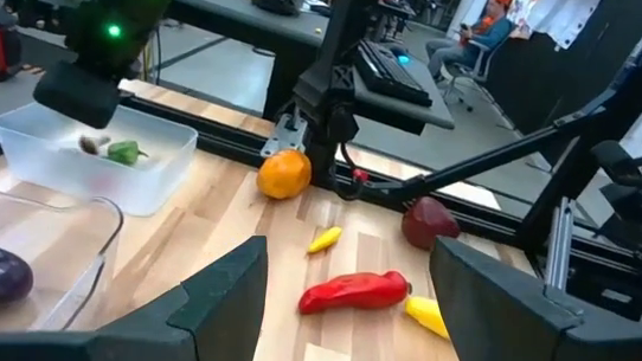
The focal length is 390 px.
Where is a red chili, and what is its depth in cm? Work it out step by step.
Position in the image: (361, 289)
Opposite edges: (352, 274), (355, 307)
Apparent span = √((355 − 352)² + (307 − 274)²) = 33 px
Real span ≈ 3.4 cm
Distance from the camera = focal length × real span ÷ apparent span = 390 × 3.4 ÷ 33 = 40.2 cm
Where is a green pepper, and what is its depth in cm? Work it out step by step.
Position in the image: (124, 152)
Opposite edges: (107, 153), (143, 153)
Apparent span = 143 − 107 = 36 px
Real span ≈ 4.5 cm
Distance from the camera = focal length × real span ÷ apparent span = 390 × 4.5 ÷ 36 = 48.8 cm
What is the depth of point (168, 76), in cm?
305.9
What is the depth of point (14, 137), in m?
0.402
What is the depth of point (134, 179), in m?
0.411
